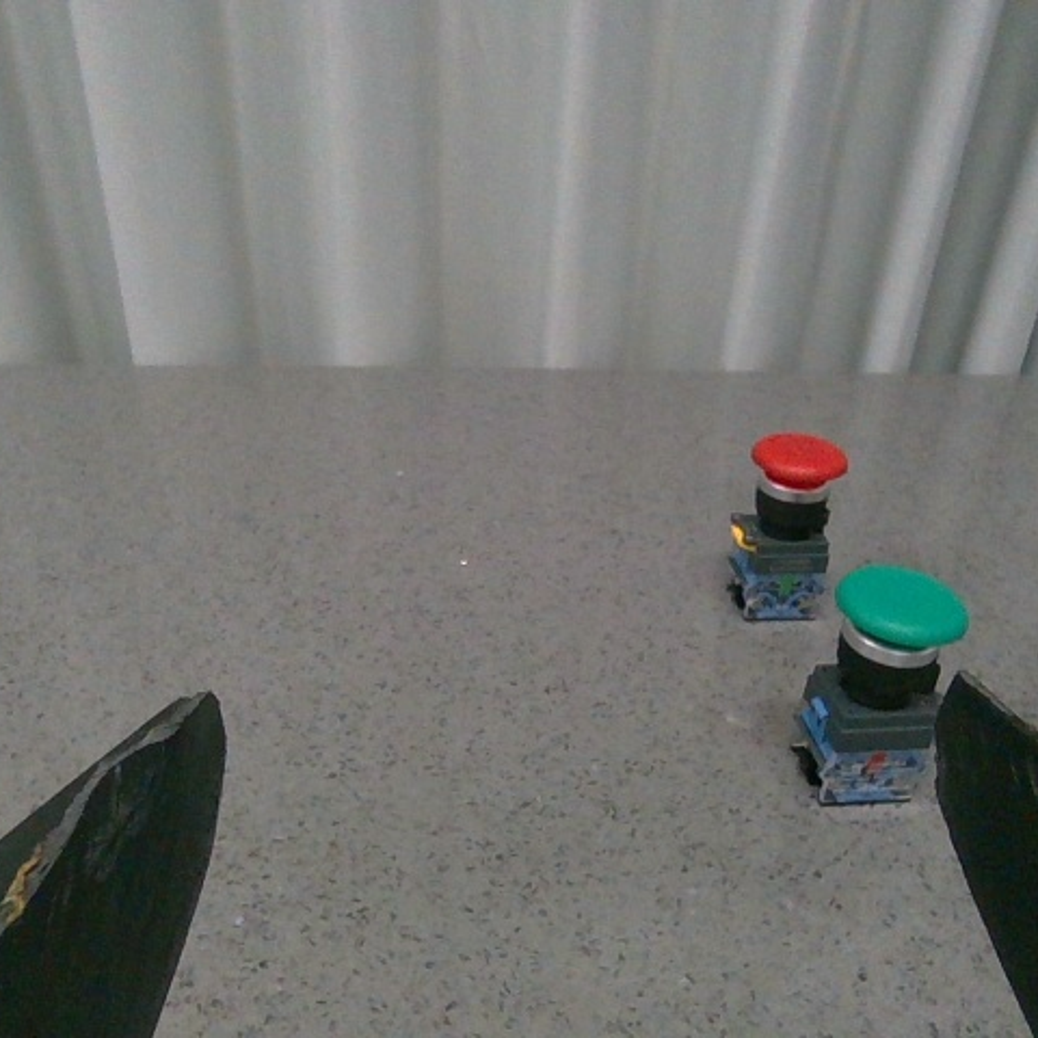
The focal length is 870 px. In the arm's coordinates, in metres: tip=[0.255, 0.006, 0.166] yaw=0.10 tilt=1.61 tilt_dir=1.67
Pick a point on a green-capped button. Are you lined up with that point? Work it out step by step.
Green-capped button: pixel (887, 682)
Going straight down, the gripper lands: below the image
Gap right in the image ≈ 0.116 m
Gap up in the image ≈ 0.132 m
Image right, in the arm's axes = (cos(yaw), sin(yaw)) = (cos(0.10), sin(0.10)) = (0.995, 0.100)
Image up, in the arm's axes = (-sin(yaw), cos(yaw)) = (-0.100, 0.995)
Move = gap right × image right + gap up × image up = 0.116 × (0.995, 0.100) + 0.132 × (-0.100, 0.995) = (0.102, 0.143) m
New position = tip + move = (0.255, 0.006) + (0.102, 0.143) = (0.357, 0.149) m
Distance to move = √(0.102² + 0.143²) = 0.176 m
Lined up (within 0.02 m)? 0.176 ≥ 0.02, so no
